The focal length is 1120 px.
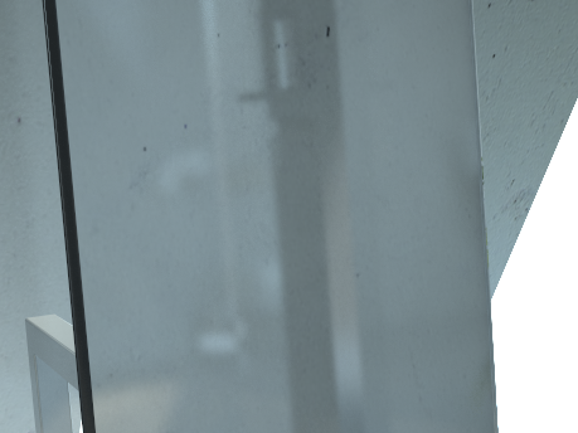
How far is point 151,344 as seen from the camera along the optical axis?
1705mm

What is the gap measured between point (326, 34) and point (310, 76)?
2.9 inches

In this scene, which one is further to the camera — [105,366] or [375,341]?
[375,341]

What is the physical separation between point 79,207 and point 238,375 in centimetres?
37

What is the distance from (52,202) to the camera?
0.42 m

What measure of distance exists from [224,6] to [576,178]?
59cm

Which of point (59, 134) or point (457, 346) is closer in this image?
point (59, 134)

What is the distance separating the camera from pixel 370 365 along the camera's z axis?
1.87 metres

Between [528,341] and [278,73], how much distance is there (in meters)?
0.60

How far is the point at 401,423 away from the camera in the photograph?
74.7 inches

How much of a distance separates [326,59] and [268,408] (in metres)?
0.57

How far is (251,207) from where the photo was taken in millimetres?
1761

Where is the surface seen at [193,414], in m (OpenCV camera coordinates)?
(-0.15, 0.31, 1.74)

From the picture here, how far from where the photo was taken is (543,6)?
174 cm

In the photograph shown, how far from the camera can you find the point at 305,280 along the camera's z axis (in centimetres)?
181

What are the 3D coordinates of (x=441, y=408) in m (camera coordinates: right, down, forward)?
(0.26, 0.33, 1.93)

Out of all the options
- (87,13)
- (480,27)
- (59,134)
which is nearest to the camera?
(59,134)

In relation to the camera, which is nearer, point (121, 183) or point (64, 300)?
point (64, 300)

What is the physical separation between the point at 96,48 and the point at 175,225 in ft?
0.97

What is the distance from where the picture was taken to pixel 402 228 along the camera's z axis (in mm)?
1878

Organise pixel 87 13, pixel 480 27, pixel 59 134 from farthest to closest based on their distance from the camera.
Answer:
pixel 480 27 > pixel 87 13 > pixel 59 134

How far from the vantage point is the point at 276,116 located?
177 centimetres

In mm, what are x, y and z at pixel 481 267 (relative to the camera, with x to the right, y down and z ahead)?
(328, 87, 1947)
